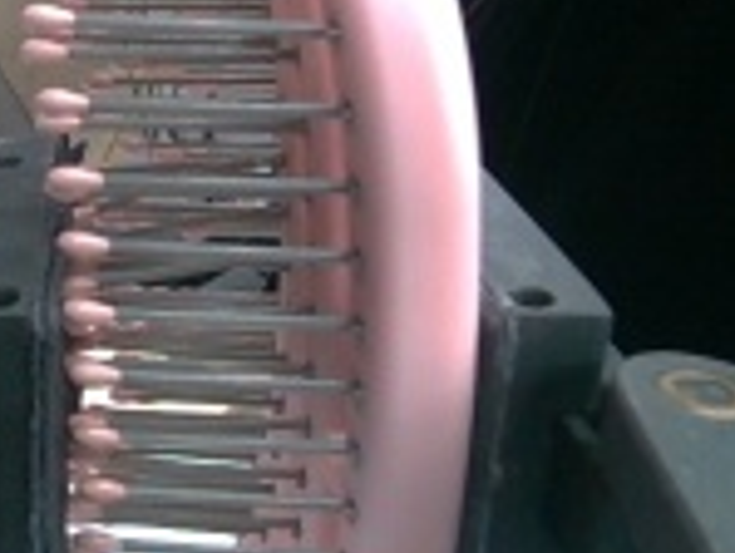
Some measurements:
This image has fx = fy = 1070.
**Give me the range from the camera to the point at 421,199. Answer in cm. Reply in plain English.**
The depth of the point at 421,199 is 8.1 cm.

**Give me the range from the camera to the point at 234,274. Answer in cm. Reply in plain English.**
The depth of the point at 234,274 is 9.2 cm.

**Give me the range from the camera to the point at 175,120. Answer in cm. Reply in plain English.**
The depth of the point at 175,120 is 8.7 cm.

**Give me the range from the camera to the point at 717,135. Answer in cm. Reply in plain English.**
The depth of the point at 717,135 is 141.8 cm.

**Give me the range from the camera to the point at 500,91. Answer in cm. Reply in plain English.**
The depth of the point at 500,91 is 145.3 cm.

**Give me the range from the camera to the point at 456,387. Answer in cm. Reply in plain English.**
The depth of the point at 456,387 is 8.4 cm.

